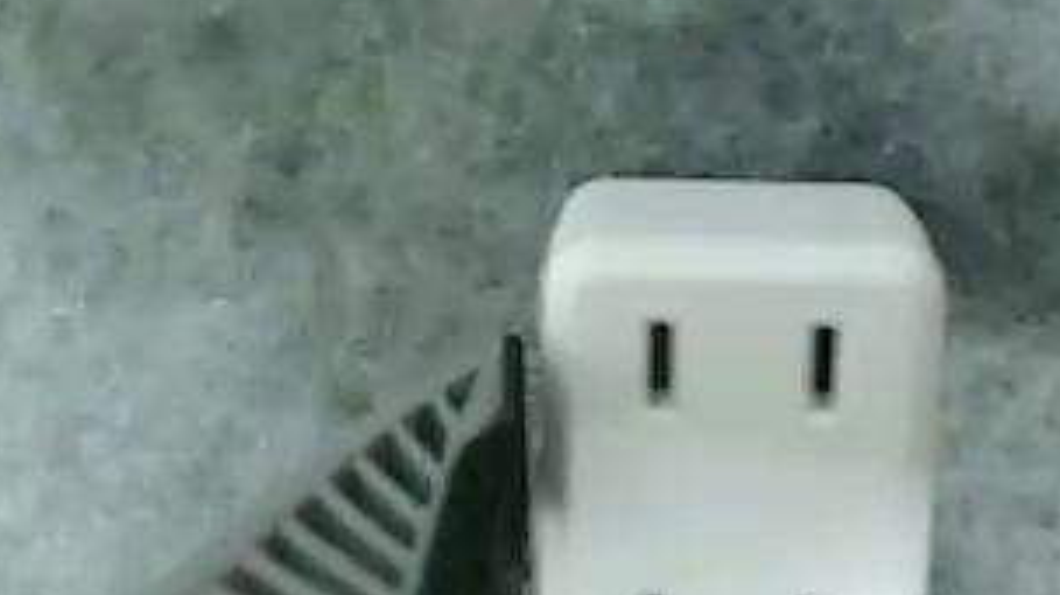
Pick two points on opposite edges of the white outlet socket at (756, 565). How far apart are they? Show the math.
Physical span ≈ 3.0 cm
Endpoints: (532, 560), (927, 570)
Span in the image = √((927 − 532)² + (570 − 560)²) = 395 px
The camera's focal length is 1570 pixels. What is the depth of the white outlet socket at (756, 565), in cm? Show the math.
Distance from the camera = focal length × physical span ÷ span in the image = 1570 × 3.0 ÷ 395 = 11.9 cm
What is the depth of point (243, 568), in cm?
9.8
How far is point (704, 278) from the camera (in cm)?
11.2
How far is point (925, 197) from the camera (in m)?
0.132
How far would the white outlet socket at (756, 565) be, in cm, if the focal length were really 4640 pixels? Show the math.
Distance from the camera = focal length × physical span ÷ span in the image = 4640 × 3.0 ÷ 395 = 35.2 cm
